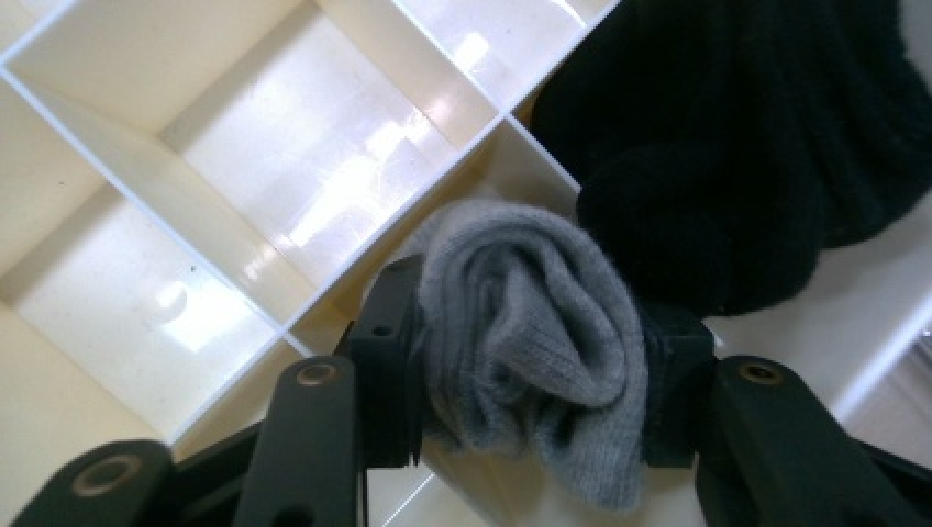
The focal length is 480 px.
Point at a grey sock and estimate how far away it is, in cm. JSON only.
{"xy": [533, 339], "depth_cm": 6.2}
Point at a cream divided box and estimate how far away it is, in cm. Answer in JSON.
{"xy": [240, 137], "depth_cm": 12.7}
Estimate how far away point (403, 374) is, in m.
0.06
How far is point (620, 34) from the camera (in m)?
0.09
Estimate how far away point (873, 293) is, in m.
0.08
